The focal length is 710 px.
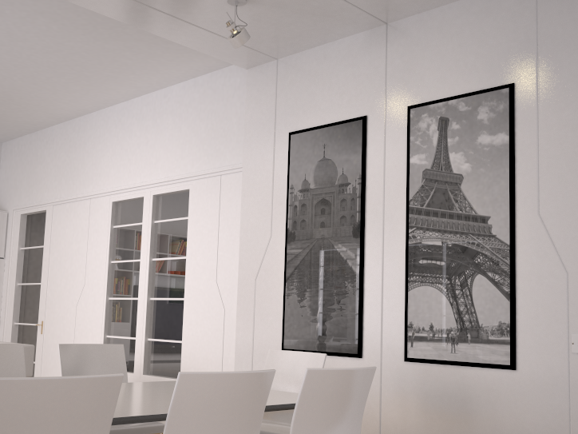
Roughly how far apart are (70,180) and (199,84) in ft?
8.15

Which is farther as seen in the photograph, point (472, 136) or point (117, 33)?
point (117, 33)

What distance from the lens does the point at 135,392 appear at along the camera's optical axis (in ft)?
11.9

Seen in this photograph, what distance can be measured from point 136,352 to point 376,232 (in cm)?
327

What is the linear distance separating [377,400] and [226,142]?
2872mm

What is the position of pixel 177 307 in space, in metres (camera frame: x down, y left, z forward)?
(0.88, 1.09, 6.88)

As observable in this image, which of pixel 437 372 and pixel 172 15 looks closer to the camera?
pixel 437 372

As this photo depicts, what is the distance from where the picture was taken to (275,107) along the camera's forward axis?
6.00 m

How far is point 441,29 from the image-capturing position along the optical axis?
4.97m

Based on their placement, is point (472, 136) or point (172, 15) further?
point (172, 15)

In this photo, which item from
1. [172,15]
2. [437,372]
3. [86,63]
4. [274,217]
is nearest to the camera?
[437,372]

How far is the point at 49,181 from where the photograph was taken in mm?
8895

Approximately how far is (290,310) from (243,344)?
24.2 inches

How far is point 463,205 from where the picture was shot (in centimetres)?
465

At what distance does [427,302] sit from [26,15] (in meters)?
3.89

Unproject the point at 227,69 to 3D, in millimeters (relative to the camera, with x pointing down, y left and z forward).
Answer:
(-1402, 582, 6749)

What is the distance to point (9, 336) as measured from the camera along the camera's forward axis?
29.8ft

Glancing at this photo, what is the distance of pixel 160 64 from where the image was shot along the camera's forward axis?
265 inches

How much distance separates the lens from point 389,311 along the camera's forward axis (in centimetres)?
495

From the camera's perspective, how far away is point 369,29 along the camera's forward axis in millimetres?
5413

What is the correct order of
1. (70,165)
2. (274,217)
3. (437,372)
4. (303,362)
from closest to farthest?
(303,362) → (437,372) → (274,217) → (70,165)

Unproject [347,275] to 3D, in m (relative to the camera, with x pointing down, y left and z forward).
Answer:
(0.43, -0.43, 5.22)

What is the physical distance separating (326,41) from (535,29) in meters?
1.71
